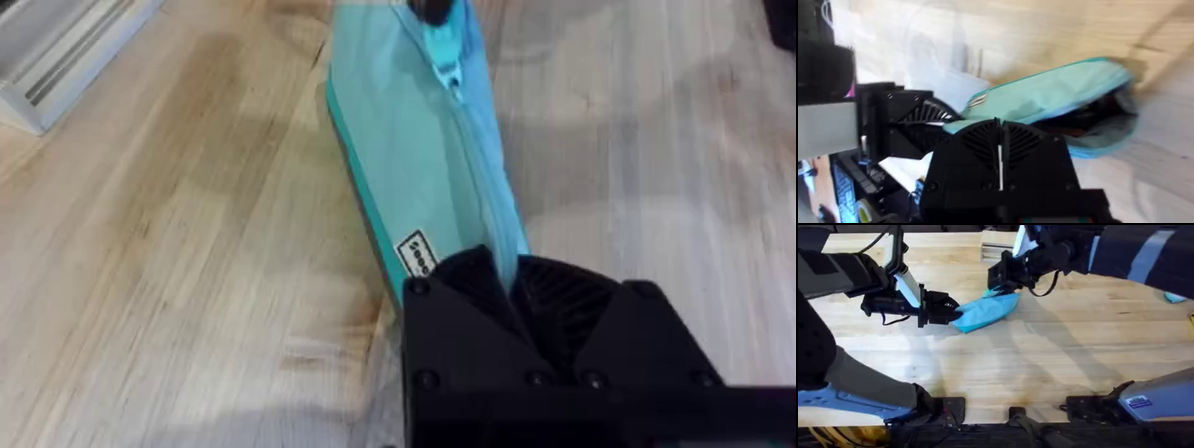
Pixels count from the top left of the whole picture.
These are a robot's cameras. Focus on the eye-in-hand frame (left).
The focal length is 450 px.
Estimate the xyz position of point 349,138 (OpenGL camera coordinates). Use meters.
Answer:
(-0.027, 0.055, -0.274)

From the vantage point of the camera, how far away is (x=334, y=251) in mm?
280

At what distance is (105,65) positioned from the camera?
324mm

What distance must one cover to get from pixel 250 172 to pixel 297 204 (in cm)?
3.8

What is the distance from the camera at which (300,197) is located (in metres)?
0.294

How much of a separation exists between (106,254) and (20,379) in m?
0.075

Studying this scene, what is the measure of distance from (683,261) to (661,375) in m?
0.237

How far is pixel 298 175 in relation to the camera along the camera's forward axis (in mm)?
301

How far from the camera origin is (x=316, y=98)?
1.083 ft

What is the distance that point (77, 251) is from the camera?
0.266 m

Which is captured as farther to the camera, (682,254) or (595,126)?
(595,126)

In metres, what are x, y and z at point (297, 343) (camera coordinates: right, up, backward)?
(-0.054, -0.064, -0.254)

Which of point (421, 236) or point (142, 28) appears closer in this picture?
point (421, 236)

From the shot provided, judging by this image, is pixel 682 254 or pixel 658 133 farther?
pixel 658 133

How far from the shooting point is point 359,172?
268 mm

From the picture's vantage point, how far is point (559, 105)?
0.351 m

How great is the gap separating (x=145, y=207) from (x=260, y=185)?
0.229 ft
